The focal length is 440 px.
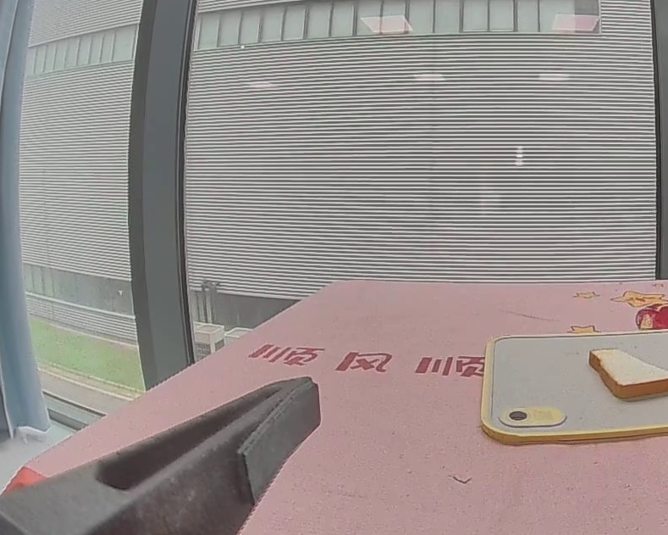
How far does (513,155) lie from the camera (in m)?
0.993

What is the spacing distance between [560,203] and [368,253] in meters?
0.506

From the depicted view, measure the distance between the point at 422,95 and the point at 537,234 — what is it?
455 millimetres

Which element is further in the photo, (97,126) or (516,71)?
(97,126)

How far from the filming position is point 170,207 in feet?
4.466

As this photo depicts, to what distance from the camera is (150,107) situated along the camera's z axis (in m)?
1.245

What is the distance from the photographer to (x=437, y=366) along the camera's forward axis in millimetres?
418

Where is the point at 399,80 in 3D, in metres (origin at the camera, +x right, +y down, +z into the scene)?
(0.147, -0.468, 1.073)

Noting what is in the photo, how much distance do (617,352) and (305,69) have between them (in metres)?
1.080

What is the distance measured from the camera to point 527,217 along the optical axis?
39.61 inches

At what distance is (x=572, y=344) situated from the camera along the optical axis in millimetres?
410

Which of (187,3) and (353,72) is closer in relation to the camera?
(353,72)

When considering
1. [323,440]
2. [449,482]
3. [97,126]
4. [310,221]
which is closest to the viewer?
[449,482]

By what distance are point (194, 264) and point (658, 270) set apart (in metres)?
1.301

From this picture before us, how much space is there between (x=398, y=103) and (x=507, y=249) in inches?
18.18

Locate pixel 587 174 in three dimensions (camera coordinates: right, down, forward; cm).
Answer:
(59.2, -21.0, 92.9)

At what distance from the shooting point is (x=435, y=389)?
37.5 cm

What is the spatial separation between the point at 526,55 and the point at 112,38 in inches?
52.90

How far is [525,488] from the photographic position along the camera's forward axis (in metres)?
0.234

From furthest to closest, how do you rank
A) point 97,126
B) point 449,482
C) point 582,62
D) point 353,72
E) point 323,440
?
point 97,126, point 353,72, point 582,62, point 323,440, point 449,482

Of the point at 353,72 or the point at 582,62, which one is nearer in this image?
the point at 582,62

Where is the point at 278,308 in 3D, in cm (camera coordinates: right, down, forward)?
(-15.6, 11.4, 131.8)

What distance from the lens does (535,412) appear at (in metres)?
0.305
